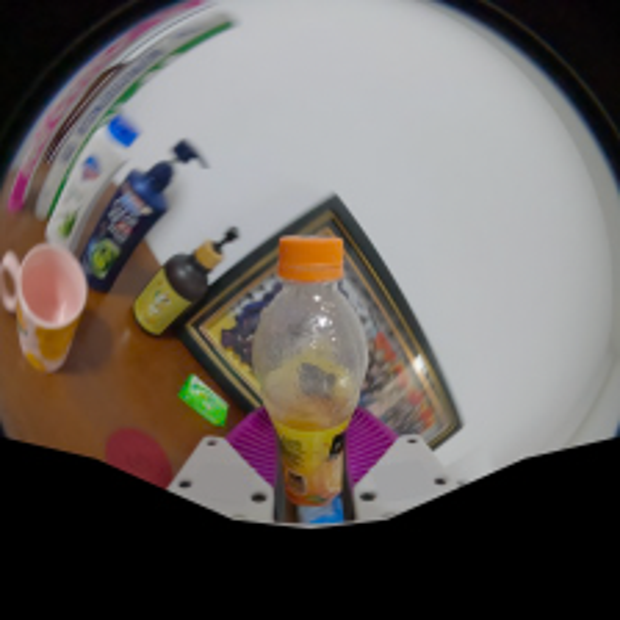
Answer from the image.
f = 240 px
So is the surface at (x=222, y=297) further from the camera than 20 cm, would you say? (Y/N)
Y.
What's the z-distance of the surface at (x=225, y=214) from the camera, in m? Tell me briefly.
The surface at (x=225, y=214) sits 0.427 m from the camera.
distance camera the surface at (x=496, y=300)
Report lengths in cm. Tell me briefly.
The depth of the surface at (x=496, y=300) is 45.9 cm.
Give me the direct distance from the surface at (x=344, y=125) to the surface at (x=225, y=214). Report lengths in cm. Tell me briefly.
Going straight from the surface at (x=344, y=125) to the surface at (x=225, y=214) covers 29.9 cm.
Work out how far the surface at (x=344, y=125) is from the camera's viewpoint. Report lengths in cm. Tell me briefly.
The depth of the surface at (x=344, y=125) is 37.5 cm.
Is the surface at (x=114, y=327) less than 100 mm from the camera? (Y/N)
N.
